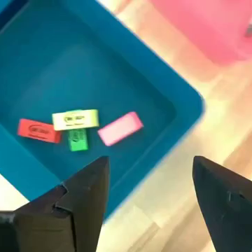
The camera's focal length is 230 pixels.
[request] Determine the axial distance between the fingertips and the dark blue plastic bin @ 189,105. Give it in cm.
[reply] 14.9
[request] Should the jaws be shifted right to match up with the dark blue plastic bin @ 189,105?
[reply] yes
